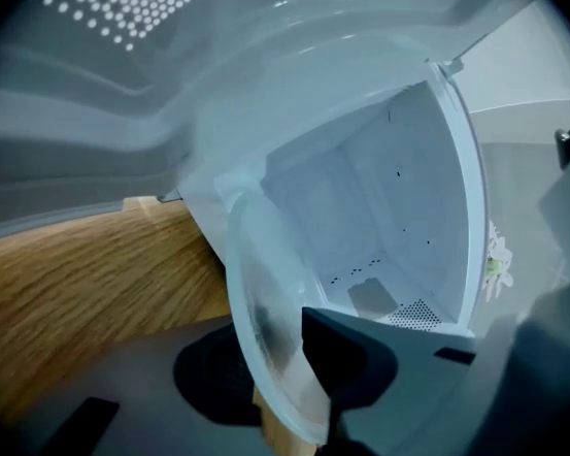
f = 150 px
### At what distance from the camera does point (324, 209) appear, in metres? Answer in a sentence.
The distance from the camera to point (324, 209) is 0.327m.

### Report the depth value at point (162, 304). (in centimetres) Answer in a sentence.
Relative to the camera, point (162, 304) sits at a depth of 6.8cm.

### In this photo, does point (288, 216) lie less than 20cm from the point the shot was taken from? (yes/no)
No

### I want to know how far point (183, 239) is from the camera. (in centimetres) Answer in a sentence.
The distance between the lens and point (183, 239) is 10.7cm.

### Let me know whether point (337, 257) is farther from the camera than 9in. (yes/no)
Yes

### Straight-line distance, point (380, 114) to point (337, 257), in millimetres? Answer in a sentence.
The vector from point (380, 114) to point (337, 257) has a length of 295mm.

